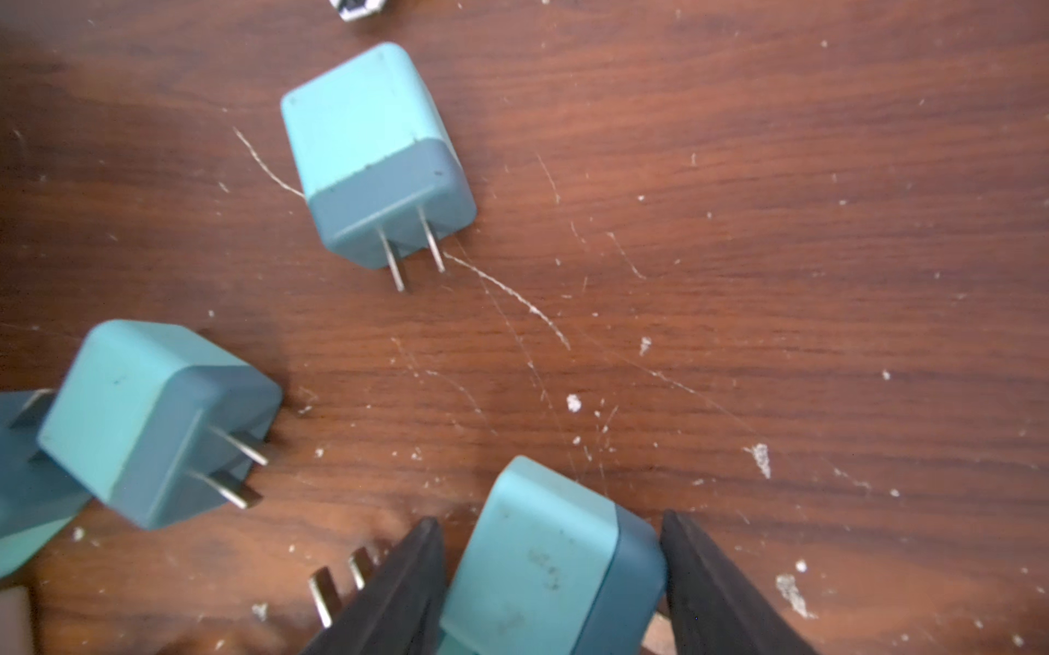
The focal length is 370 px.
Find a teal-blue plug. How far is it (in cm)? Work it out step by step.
Pixel: (550, 566)
Edges: (466, 549), (646, 629)
Apparent size = sqrt((646 - 466)^2 + (629 - 549)^2) = 197 px
True size ≈ 4.2 cm
Distance from the camera = focal length * true size / apparent size = 370 * 4.2 / 197 = 7.9 cm
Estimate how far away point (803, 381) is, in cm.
11.6
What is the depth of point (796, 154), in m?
0.126
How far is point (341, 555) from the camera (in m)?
0.123
